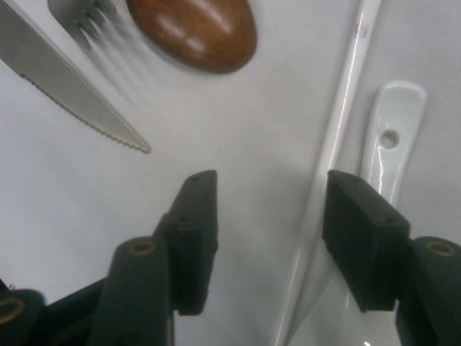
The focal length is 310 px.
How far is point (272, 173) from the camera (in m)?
0.125
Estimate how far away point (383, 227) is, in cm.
6.9
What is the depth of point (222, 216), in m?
0.128
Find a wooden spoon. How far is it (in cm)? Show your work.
Location: (202, 30)
Edge pixels: (147, 36), (255, 36)
Span in the image = 255 - 147 = 108 px
Actual span ≈ 4.3 cm
Distance from the camera = focal length * actual span / span in the image = 310 * 4.3 / 108 = 12.3 cm
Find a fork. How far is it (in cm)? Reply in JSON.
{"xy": [82, 15], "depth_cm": 13.9}
